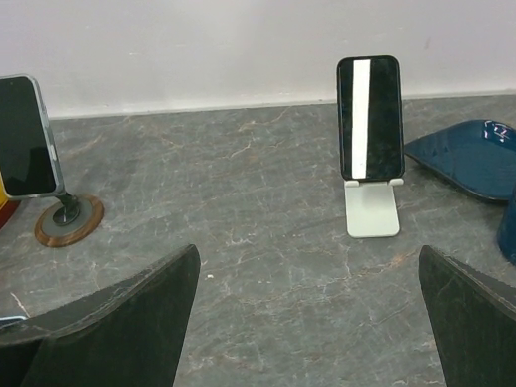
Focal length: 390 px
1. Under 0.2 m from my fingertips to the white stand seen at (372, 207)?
No.
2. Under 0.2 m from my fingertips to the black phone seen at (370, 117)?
No.
